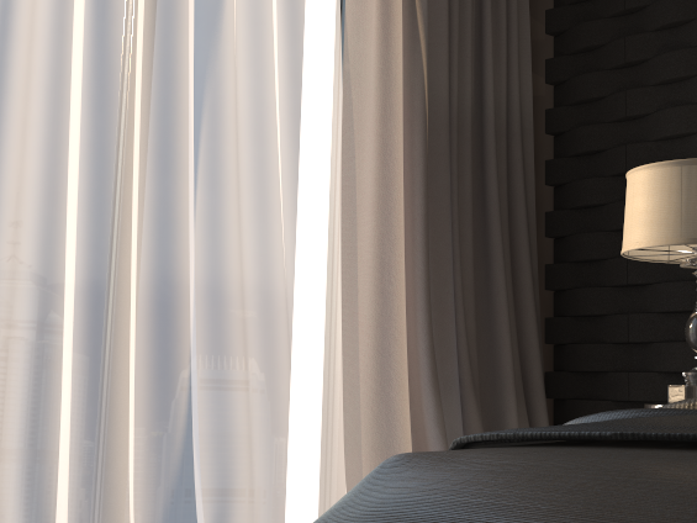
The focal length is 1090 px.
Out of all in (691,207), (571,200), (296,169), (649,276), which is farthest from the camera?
(571,200)

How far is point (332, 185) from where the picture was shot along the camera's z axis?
3481 millimetres

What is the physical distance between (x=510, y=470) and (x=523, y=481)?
5 cm

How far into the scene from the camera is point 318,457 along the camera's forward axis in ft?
11.1

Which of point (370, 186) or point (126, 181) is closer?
point (126, 181)

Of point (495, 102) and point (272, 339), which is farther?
point (495, 102)

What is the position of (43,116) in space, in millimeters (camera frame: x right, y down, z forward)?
(-748, -361, 2767)

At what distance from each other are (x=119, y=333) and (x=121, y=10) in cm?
84

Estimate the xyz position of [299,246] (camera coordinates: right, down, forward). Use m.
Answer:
(-0.15, -0.05, 3.39)

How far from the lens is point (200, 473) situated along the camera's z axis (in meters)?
3.01

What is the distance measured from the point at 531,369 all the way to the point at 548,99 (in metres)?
1.08

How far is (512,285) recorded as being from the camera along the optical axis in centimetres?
402

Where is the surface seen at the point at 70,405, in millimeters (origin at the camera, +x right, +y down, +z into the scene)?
(-691, 358, 2849)

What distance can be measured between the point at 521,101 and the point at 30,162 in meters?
2.05

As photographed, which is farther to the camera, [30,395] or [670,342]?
[670,342]

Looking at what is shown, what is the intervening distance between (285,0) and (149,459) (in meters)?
1.44

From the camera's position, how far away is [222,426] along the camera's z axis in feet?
10.3

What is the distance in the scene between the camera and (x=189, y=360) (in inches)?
118

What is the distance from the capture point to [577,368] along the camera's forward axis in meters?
3.85

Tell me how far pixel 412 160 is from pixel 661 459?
2524 millimetres

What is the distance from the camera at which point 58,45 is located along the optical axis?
278cm

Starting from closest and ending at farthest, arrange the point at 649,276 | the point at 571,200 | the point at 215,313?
1. the point at 215,313
2. the point at 649,276
3. the point at 571,200

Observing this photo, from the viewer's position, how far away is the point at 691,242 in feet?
8.81
